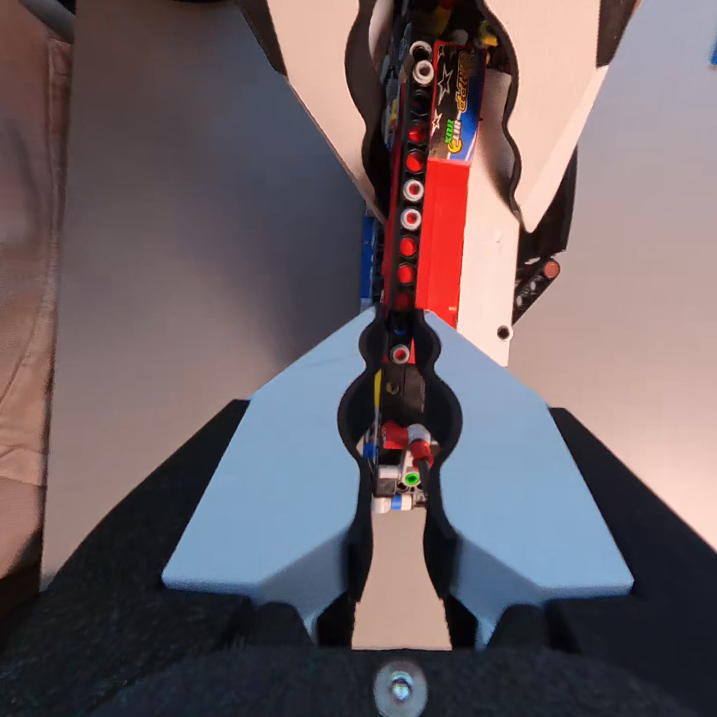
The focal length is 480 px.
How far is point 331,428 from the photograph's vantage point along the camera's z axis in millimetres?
90

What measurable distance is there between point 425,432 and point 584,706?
11.2cm

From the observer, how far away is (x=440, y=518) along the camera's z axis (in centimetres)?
7.2

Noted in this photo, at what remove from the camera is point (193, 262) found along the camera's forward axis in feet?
0.96

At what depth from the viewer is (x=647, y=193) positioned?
9.36 inches

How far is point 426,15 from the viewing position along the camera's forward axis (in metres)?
0.15

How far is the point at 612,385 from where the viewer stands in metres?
0.25

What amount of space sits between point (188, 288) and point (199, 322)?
0.069 feet

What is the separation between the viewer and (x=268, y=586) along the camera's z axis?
0.212ft

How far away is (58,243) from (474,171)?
0.878ft

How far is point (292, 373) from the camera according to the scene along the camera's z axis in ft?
0.35

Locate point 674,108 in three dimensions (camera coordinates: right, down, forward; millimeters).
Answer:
(165, -130, 233)

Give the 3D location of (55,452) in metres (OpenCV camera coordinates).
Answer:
(-0.187, 0.059, 0.317)

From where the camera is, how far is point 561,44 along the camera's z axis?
0.346 feet

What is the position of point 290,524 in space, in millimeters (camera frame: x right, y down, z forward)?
(-10, 25, 73)
